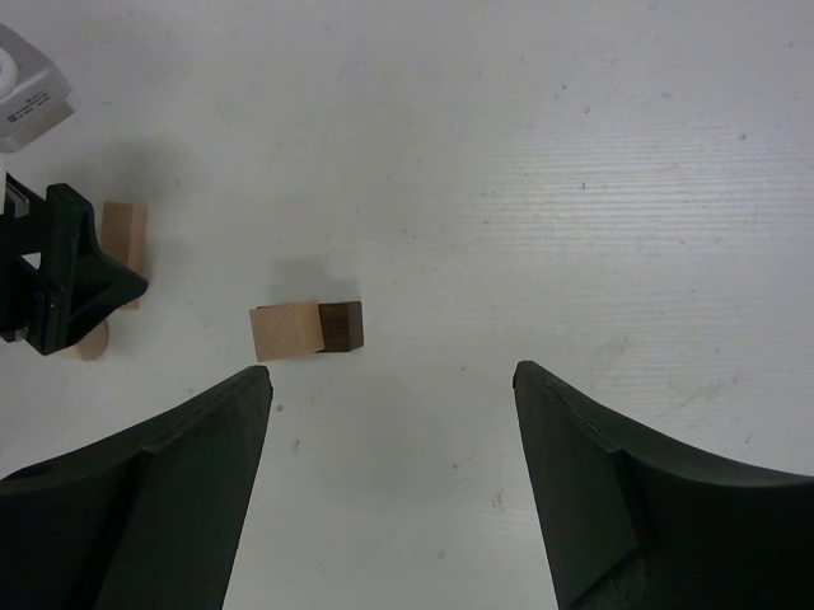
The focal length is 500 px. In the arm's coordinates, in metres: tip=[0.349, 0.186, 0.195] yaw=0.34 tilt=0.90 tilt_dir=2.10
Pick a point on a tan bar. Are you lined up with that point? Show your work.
Tan bar: pixel (125, 235)
Spot straight below the gripper: (463, 339)
Gap right in the image ≈ -0.230 m
Gap up in the image ≈ 0.072 m
Image right, in the arm's axes = (cos(yaw), sin(yaw)) = (cos(0.34), sin(0.34)) = (0.943, 0.333)
Image up, in the arm's axes = (-sin(yaw), cos(yaw)) = (-0.333, 0.943)
Move = gap right × image right + gap up × image up = -0.230 × (0.943, 0.333) + 0.072 × (-0.333, 0.943) = (-0.241, -0.009) m
New position = tip + move = (0.349, 0.186) + (-0.241, -0.009) = (0.108, 0.177) m
Length of the move = √((-0.241)² + (-0.009)²) = 0.241 m
Lined up (within 0.02 m)? 0.241 ≥ 0.02, so no
